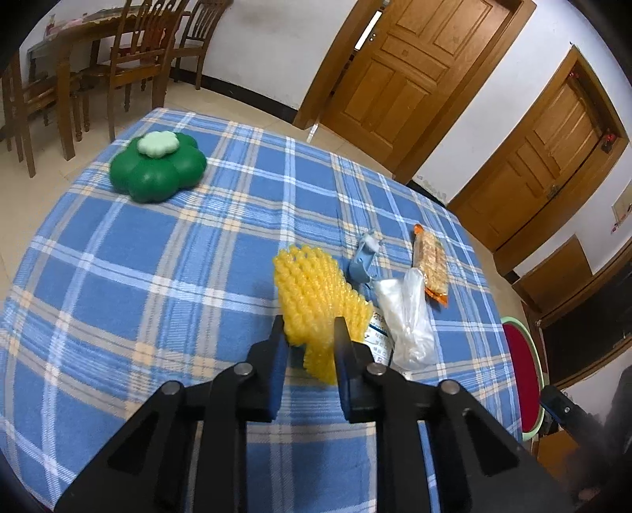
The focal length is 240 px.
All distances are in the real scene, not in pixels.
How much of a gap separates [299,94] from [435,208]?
1.636 metres

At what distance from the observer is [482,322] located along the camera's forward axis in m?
0.260

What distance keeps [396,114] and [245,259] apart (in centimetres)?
193.9

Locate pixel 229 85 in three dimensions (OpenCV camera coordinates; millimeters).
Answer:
(-709, -1475, 1566)

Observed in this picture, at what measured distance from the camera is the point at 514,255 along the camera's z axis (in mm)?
1715

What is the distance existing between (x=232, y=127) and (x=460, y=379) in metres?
0.410

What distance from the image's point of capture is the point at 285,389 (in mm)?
136

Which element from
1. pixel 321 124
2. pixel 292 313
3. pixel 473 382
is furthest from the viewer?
pixel 321 124

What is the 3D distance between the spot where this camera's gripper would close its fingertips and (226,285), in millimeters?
69

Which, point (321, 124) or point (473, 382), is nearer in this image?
point (473, 382)

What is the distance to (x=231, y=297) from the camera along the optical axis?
15.7 cm

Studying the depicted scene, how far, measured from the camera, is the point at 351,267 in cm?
20.5

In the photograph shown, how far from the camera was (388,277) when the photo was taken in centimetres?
23.1

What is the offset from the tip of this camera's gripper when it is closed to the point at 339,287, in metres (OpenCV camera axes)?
(0.015, -0.020, 0.001)

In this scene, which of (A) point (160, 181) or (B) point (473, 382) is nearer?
(A) point (160, 181)

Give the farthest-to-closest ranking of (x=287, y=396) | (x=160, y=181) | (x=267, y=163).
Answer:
1. (x=267, y=163)
2. (x=160, y=181)
3. (x=287, y=396)

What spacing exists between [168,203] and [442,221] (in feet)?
1.319

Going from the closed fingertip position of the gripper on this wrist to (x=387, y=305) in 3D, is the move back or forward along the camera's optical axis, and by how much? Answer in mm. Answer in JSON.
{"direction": "forward", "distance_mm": 29}

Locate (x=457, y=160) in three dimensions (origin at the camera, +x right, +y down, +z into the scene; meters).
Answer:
(1.029, -0.719, 1.410)

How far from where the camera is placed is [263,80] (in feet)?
4.882

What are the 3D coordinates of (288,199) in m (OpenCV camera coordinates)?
(-0.025, -0.061, 0.238)

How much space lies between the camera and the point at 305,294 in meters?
0.115

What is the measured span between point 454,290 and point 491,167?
169.8 cm

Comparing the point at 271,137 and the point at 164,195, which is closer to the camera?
the point at 164,195

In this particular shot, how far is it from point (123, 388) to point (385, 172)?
201.9 centimetres

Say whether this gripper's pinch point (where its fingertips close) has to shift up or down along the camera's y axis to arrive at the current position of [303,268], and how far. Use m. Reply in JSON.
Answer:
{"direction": "up", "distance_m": 0.031}

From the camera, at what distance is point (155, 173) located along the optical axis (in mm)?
157
